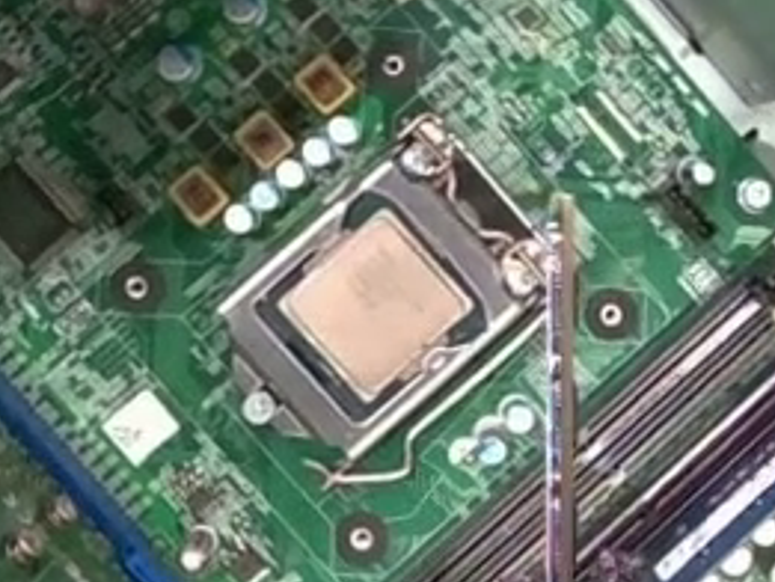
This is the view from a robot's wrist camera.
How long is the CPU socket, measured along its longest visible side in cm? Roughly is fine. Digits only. 7
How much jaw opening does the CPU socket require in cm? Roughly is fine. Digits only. 5
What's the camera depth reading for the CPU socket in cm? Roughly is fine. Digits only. 26
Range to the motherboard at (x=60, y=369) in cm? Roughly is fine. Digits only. 26
